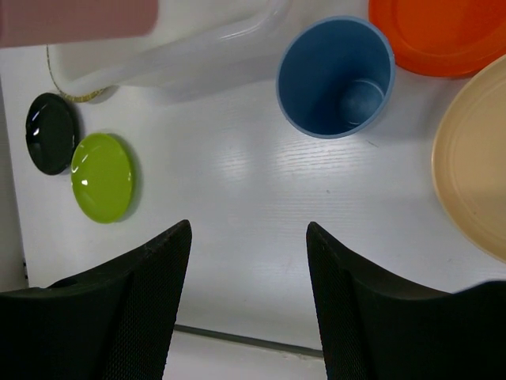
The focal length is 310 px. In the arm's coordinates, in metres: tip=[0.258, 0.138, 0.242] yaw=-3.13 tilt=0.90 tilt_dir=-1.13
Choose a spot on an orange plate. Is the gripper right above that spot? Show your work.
Orange plate: pixel (439, 31)
Where the gripper would land: (351, 191)
Error right in the image ≈ 0.081 m
Error up in the image ≈ 0.157 m
Image right, in the arm's axes = (cos(yaw), sin(yaw)) = (cos(-3.13), sin(-3.13)) = (-1.000, -0.012)
Image up, in the arm's axes = (-sin(yaw), cos(yaw)) = (0.012, -1.000)
Move = error right × image right + error up × image up = 0.081 × (-1.000, -0.012) + 0.157 × (0.012, -1.000) = (-0.079, -0.158) m
Target = tip + move = (0.258, 0.138) + (-0.079, -0.158) = (0.179, -0.020) m
Distance to move = √((-0.079)² + (-0.158)²) = 0.177 m
Lined up (within 0.02 m)? 0.177 ≥ 0.02, so no
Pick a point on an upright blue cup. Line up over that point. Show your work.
Upright blue cup: pixel (337, 76)
Where the gripper would land: (351, 191)
Error right in the image ≈ -0.009 m
Error up in the image ≈ 0.119 m
Image right, in the arm's axes = (cos(yaw), sin(yaw)) = (cos(-3.13), sin(-3.13)) = (-1.000, -0.012)
Image up, in the arm's axes = (-sin(yaw), cos(yaw)) = (0.012, -1.000)
Move = error right × image right + error up × image up = -0.009 × (-1.000, -0.012) + 0.119 × (0.012, -1.000) = (0.010, -0.119) m
Target = tip + move = (0.258, 0.138) + (0.010, -0.119) = (0.268, 0.019) m
Distance to move = √(0.010² + (-0.119)²) = 0.119 m
Lined up already (within 0.02 m)? 0.119 ≥ 0.02, so no
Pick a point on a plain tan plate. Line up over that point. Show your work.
Plain tan plate: pixel (474, 157)
Where the gripper would land: (351, 191)
Error right in the image ≈ 0.114 m
Error up in the image ≈ 0.036 m
Image right, in the arm's axes = (cos(yaw), sin(yaw)) = (cos(-3.13), sin(-3.13)) = (-1.000, -0.012)
Image up, in the arm's axes = (-sin(yaw), cos(yaw)) = (0.012, -1.000)
Move = error right × image right + error up × image up = 0.114 × (-1.000, -0.012) + 0.036 × (0.012, -1.000) = (-0.114, -0.037) m
Target = tip + move = (0.258, 0.138) + (-0.114, -0.037) = (0.144, 0.101) m
Distance to move = √((-0.114)² + (-0.037)²) = 0.120 m
Lined up already (within 0.02 m)? 0.120 ≥ 0.02, so no
